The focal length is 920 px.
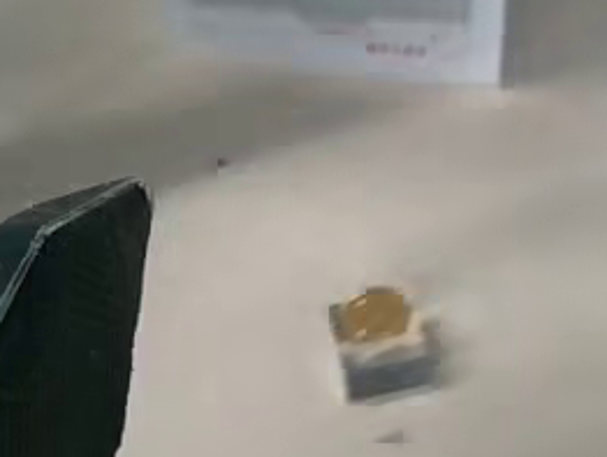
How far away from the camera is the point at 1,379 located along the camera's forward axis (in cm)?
7.0

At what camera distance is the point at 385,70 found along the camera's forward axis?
0.41 m

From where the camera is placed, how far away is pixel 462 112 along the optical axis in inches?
15.68

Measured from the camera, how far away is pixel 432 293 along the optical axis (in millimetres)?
330

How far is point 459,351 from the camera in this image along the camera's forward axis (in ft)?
1.02
